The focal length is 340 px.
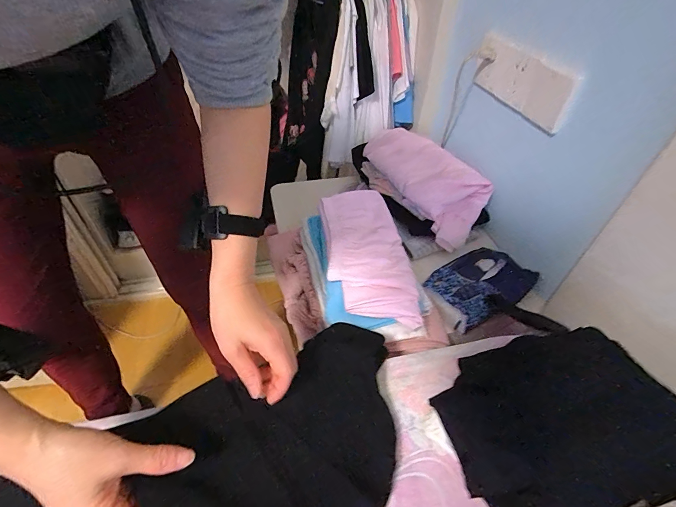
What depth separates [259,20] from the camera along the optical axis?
0.278m

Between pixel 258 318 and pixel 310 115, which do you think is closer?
pixel 258 318

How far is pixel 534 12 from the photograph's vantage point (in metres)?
0.523

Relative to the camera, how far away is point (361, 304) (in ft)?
1.653

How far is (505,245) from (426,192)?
0.208 meters

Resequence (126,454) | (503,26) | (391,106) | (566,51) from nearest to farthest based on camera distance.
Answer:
1. (126,454)
2. (566,51)
3. (503,26)
4. (391,106)

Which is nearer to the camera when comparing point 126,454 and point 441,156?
point 126,454

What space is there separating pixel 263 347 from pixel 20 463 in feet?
0.627

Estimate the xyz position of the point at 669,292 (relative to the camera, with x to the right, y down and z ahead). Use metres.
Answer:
(0.409, 0.048, 0.425)

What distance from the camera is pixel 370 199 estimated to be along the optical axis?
0.650 m

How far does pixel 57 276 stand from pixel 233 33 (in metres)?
0.514

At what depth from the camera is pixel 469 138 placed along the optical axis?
0.752 metres

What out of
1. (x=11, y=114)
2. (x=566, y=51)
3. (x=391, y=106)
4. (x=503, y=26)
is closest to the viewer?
(x=11, y=114)

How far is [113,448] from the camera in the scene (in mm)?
277

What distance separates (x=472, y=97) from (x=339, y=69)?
322mm

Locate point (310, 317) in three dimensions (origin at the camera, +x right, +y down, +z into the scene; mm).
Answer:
(-43, 102, 546)

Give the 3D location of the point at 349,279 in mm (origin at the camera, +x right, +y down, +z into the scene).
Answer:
(17, 40, 533)

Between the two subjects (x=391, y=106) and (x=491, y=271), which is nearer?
(x=491, y=271)

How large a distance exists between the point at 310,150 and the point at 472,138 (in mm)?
533

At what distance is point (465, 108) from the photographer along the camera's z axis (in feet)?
2.415

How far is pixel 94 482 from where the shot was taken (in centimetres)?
26.2

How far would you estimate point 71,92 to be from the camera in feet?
1.469

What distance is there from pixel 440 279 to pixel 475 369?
0.863ft
